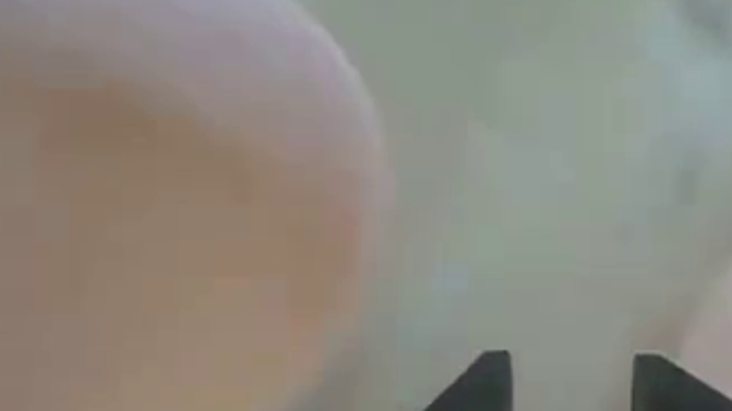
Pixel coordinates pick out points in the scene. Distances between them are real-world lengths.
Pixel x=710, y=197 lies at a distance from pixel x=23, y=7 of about 23.9 centimetres.
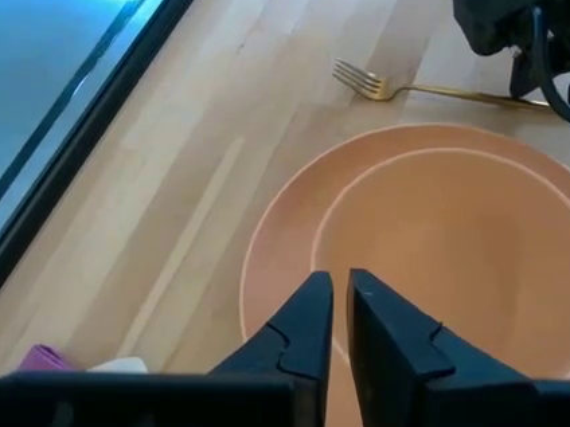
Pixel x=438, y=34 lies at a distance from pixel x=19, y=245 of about 43.5 centimetres.
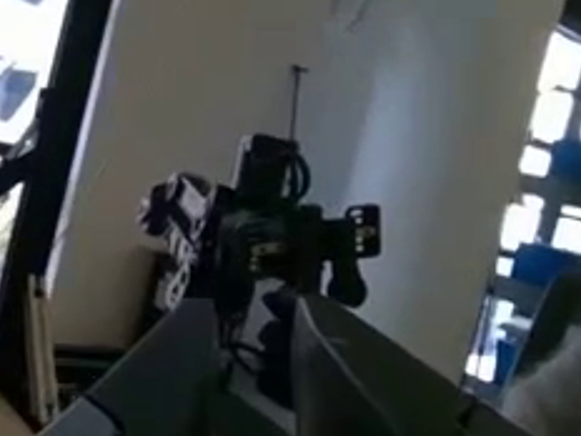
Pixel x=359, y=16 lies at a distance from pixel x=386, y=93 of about 30.3 centimetres.
